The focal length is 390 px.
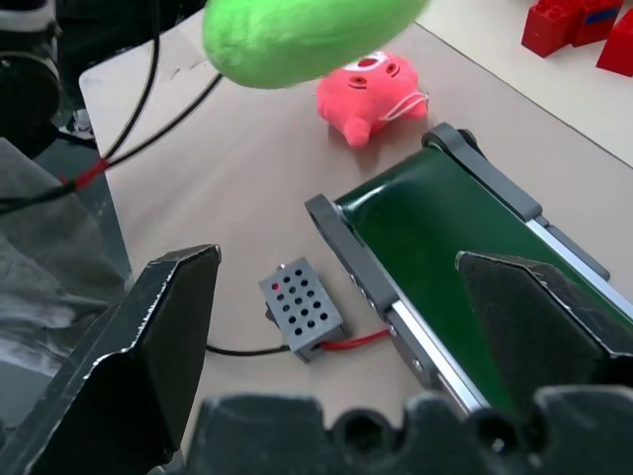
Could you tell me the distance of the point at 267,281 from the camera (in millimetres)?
273

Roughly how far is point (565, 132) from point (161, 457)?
1.206 feet

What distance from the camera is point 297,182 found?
0.352 m

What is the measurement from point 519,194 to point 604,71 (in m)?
0.219

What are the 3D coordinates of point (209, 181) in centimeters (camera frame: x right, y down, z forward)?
(-10.1, -5.0, 37.7)

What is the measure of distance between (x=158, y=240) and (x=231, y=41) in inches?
9.56

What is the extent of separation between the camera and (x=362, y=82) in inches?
12.86

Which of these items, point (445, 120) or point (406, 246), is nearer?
point (406, 246)

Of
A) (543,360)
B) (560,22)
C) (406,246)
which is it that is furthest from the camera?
(560,22)

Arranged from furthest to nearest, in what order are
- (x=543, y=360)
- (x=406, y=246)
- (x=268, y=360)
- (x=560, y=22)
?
(x=560, y=22) → (x=268, y=360) → (x=406, y=246) → (x=543, y=360)

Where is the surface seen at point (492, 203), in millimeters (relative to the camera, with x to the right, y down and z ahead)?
(105, -17, 229)

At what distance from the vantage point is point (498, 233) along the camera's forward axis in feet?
0.717

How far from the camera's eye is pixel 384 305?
21.0 centimetres

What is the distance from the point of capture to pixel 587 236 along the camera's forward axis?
274 millimetres

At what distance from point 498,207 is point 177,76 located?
1.390 feet

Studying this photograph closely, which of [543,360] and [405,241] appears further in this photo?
[405,241]

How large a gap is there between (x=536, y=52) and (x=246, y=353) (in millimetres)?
378

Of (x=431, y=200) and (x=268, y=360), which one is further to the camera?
(x=268, y=360)

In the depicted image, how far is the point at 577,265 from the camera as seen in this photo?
0.656 ft

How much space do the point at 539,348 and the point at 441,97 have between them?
13.63 inches

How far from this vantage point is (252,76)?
0.522 feet

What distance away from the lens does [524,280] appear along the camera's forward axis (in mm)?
73

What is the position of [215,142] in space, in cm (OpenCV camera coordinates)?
(-10.2, -9.5, 40.6)
